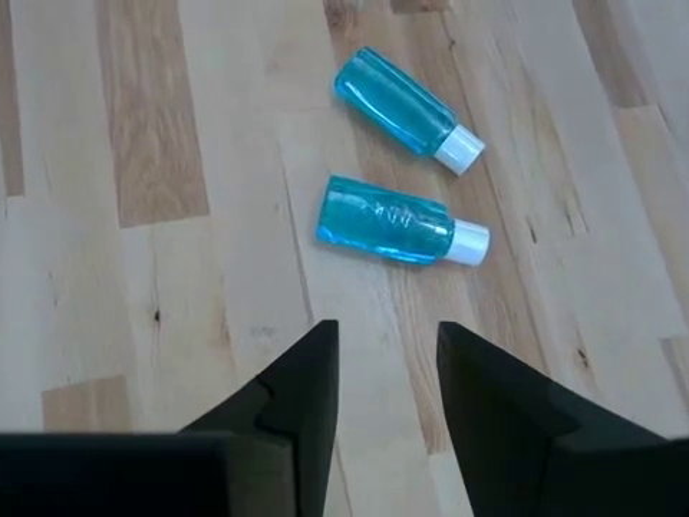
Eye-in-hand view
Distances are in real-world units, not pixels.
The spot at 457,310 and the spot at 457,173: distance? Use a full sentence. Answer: The straight-line distance between the spot at 457,310 and the spot at 457,173 is 7.8 cm.
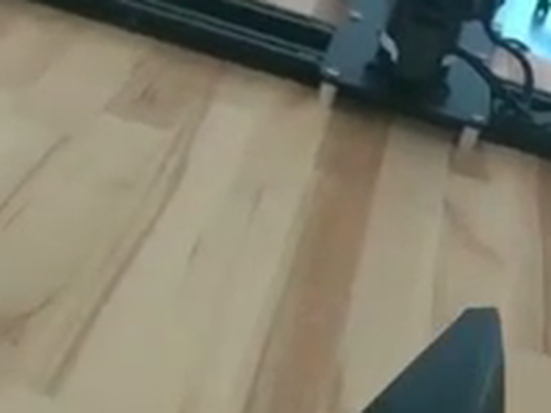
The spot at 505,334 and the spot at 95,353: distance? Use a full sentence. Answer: The straight-line distance between the spot at 505,334 and the spot at 95,353 is 21.1 cm.
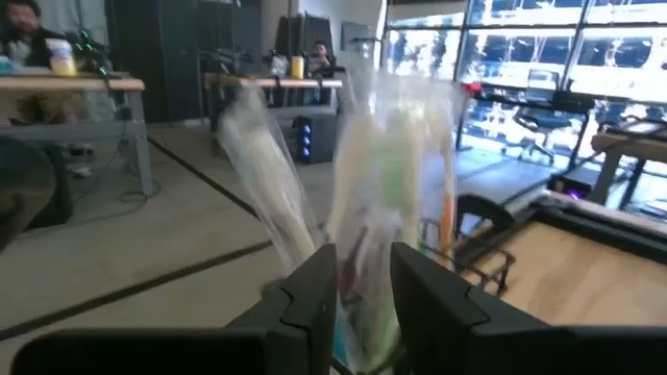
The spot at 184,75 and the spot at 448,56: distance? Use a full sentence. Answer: The straight-line distance between the spot at 184,75 and the spot at 448,56 is 341.9 cm.
